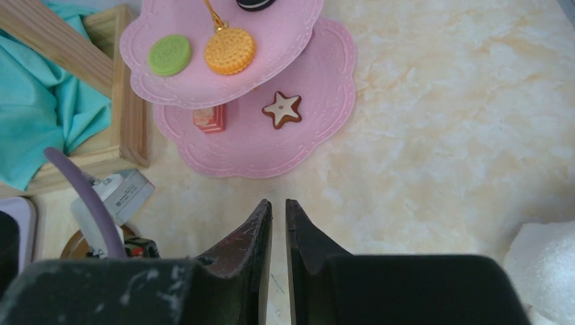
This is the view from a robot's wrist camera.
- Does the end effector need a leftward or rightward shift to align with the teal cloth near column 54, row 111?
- Left
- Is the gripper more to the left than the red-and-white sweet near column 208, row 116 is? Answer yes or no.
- No
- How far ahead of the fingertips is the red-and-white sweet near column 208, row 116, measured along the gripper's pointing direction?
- 18.2 centimetres
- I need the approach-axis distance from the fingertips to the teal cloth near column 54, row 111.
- 23.1 centimetres
